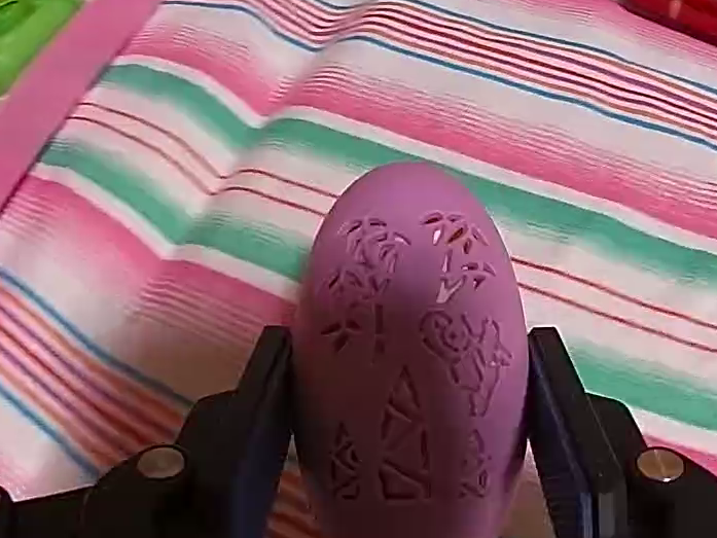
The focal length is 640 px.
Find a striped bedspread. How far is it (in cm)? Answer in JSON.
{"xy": [322, 10], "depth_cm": 27.7}
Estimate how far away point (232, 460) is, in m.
0.079
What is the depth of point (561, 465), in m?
0.085
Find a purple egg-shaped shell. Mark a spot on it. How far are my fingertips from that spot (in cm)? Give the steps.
Where the fingertips would meet: at (413, 350), depth ≈ 12.9 cm
Purple egg-shaped shell: at (408, 335), depth ≈ 10.0 cm
Ahead = object depth - fingertip depth = 10.0 - 12.9 = -2.9 cm
Right of the fingertips ≈ -0.1 cm
Down from the fingertips ≈ -1.1 cm
Total distance = sqrt(ahead^2 + right^2 + down^2) = sqrt((-2.9)^2 + (-0.1)^2 + (-1.1)^2) = 3.1 cm
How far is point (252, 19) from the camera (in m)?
0.261
